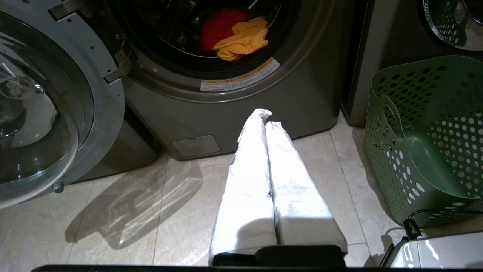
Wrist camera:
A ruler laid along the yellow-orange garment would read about 169 millimeters.
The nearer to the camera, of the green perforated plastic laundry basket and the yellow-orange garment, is the yellow-orange garment.
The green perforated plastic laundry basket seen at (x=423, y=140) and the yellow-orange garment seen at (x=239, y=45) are 694 millimeters apart.
